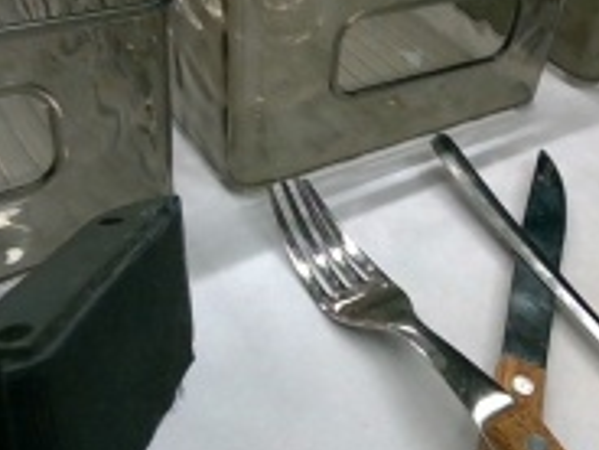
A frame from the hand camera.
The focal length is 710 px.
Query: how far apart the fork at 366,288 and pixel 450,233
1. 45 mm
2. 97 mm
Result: 1.
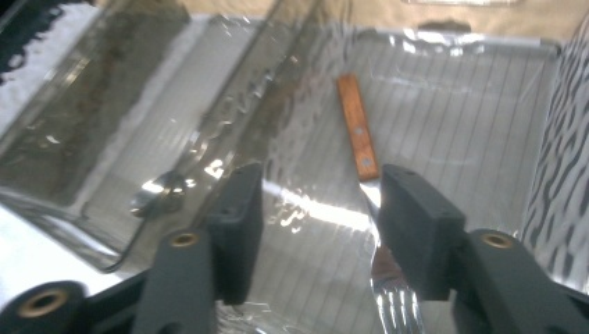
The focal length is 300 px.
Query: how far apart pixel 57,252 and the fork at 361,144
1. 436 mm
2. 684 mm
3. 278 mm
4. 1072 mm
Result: 3.
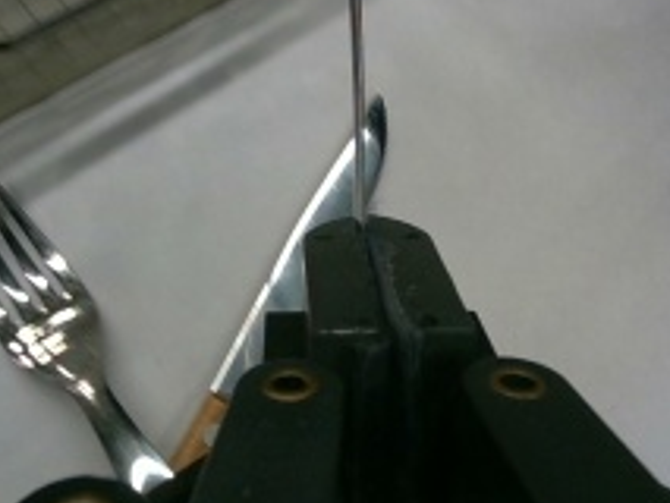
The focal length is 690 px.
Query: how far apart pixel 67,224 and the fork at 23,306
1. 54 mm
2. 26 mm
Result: 2.
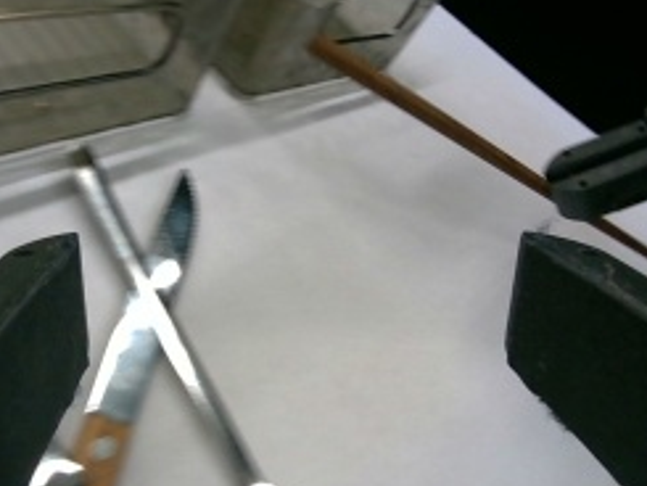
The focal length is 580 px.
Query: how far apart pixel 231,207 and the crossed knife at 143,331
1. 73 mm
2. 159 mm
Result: 1.
